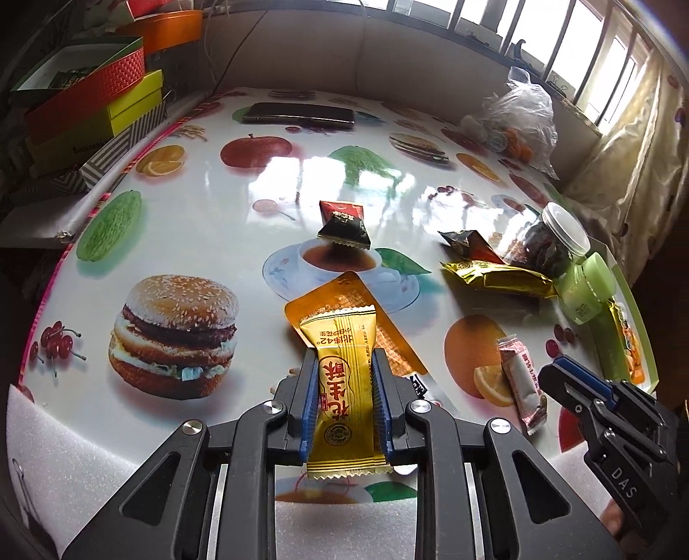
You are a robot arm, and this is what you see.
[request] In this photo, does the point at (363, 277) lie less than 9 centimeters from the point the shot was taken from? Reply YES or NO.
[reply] NO.
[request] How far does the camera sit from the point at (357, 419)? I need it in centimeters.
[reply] Measured from the camera, the point at (357, 419) is 10.0 centimeters away.
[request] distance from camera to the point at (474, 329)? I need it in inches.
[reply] The point at (474, 329) is at a depth of 7.0 inches.
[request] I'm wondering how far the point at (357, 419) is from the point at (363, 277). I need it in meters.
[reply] The real-world distance between the point at (363, 277) and the point at (357, 419) is approximately 0.105 meters.
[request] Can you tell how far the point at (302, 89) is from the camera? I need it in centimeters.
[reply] The distance from the camera to the point at (302, 89) is 42.9 centimeters.
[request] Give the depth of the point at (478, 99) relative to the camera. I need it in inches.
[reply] The distance between the lens and the point at (478, 99) is 17.4 inches.
